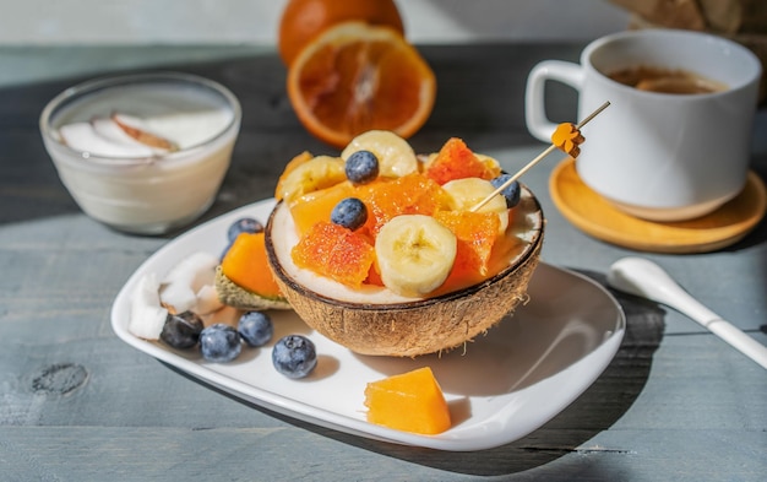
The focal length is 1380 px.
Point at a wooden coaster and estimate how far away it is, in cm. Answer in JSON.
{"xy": [657, 232], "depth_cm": 71.2}
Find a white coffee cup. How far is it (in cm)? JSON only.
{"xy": [658, 125], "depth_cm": 68.5}
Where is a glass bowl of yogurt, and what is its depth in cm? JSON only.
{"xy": [142, 146], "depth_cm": 72.9}
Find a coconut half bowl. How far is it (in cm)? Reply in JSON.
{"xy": [398, 313], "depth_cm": 57.1}
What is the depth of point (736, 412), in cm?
59.9
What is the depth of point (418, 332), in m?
0.581
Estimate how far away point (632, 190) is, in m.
0.705
